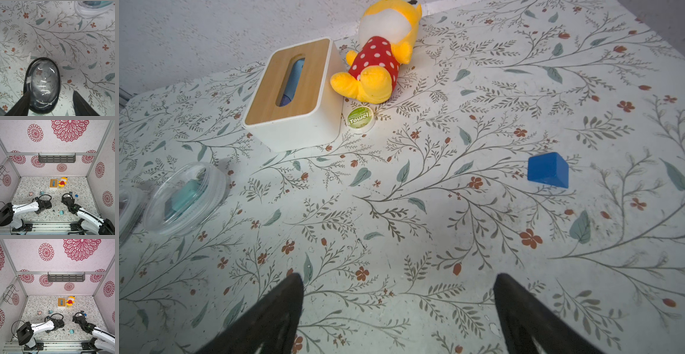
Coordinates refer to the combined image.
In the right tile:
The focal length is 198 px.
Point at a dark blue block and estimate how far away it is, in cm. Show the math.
Pixel: (548, 169)
Endpoints: (547, 153), (547, 184)
Span in pixels = 184 - 153 = 31 px
True span ≈ 3.4 cm
Distance from the camera = focal length * true span / span in pixels = 198 * 3.4 / 31 = 21.7 cm
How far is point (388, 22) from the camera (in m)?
0.308
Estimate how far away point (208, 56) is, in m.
0.501
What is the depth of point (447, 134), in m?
0.283
